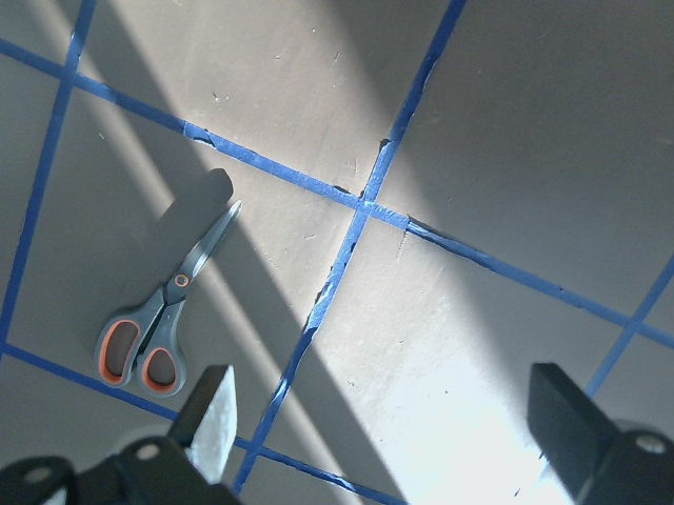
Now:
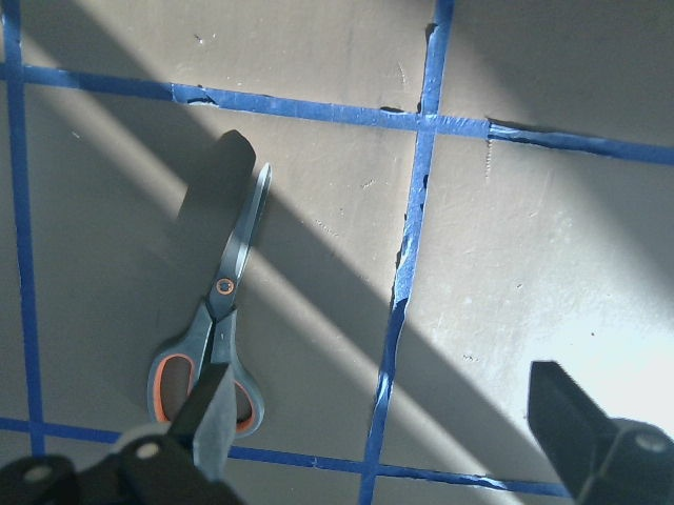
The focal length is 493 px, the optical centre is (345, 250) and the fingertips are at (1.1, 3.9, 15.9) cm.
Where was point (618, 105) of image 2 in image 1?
[503, 235]
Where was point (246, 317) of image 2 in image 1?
[190, 307]
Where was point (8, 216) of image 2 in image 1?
[29, 178]
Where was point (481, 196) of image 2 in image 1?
[390, 269]
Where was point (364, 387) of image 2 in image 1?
[267, 385]
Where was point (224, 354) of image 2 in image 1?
[166, 330]
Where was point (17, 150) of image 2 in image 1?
[51, 133]
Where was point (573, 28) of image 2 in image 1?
[484, 172]
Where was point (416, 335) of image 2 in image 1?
[316, 356]
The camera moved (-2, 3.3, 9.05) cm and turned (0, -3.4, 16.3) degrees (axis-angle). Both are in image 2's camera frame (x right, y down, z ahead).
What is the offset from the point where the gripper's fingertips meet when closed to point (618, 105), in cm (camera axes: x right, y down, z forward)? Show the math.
Match in image 1: (503, 235)
Lens distortion: small
Without the rotation = (503, 235) rotated by (0, 3.4, -16.3) degrees = (525, 186)
Parallax in x = 525 - 618 = -93 px
Pixels from centre = 525 - 345 = 180 px
Depth = (focal length × move right - pixels from centre × move ahead) / parallax = (493 × (-2) - 180 × 9.05) / (-93) = (-986 - 1629) / (-93) = -2615 / (-93) = 28.1 cm
Right of the camera = (x - centre x) × depth / focal length = (618 - 345) × 28.1 / 493 = 15.6 cm
Down from the camera = (y - centre y) × depth / focal length = (105 - 250) × 28.1 / 493 = -8.3 cm
From the fingertips = (right, down, depth) - fingertips = (15.6, -8.3, 28.1) - (1.1, 3.9, 15.9) = (14.5, -12.2, 12.2) cm
Between the fingers? no
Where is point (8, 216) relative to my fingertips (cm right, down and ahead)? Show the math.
Match in image 1: (29, 178)
Lens distortion: small
Without the rotation = (29, 178) rotated by (0, 3.4, -16.3) degrees = (61, 265)
Parallax in x = 61 - 8 = 53 px
Pixels from centre = 61 - 345 = -284 px
Depth = (focal length × move right - pixels from centre × move ahead) / parallax = (493 × (-2) - (-284) × 9.05) / 53 = (-986 - (-2570.2)) / 53 = 1584.2 / 53 = 29.9 cm
Right of the camera = (x - centre x) × depth / focal length = (8 - 345) × 29.9 / 493 = -20.4 cm
Down from the camera = (y - centre y) × depth / focal length = (216 - 250) × 29.9 / 493 = -2.1 cm
From the fingertips = (right, down, depth) - fingertips = (-20.4, -2.1, 29.9) - (1.1, 3.9, 15.9) = (-21.5, -6.0, 14.0) cm
Between the fingers? no
